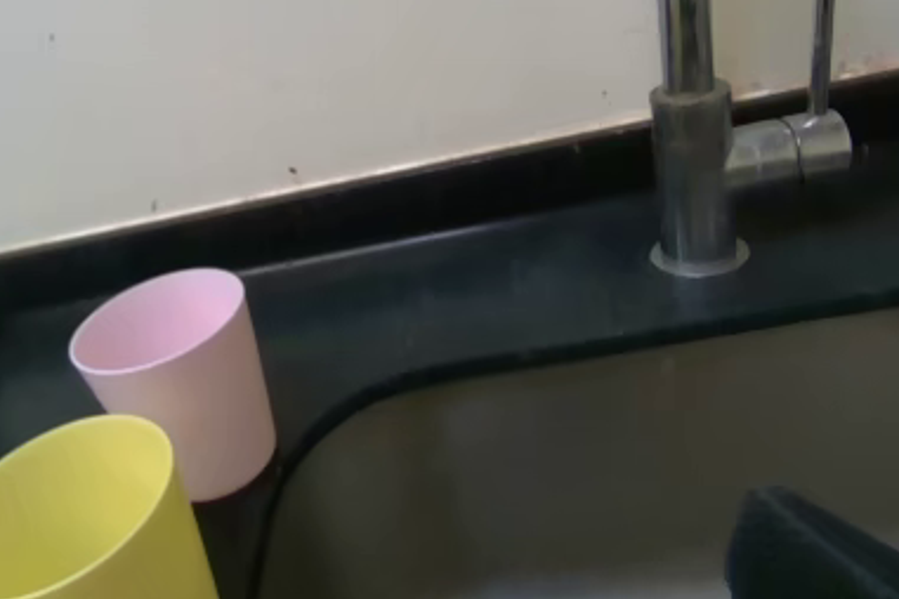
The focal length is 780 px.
To carry something from the pink cup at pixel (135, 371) over to the faucet, which direction in the camera image does the arm travel, right or left?
(A) right
(B) left
-> A
To remove the pink cup from the shot by discarding one half, left or right, which half goes?
(A) left
(B) right
-> A
Ranked by vertical place in the image, with rank 1 nearest the top edge, which of the pink cup or the faucet has the lower-numbered rank?
(A) the faucet
(B) the pink cup
-> A
Which direction, right or left, would a camera pan that heads away from the faucet?
(A) right
(B) left
-> B
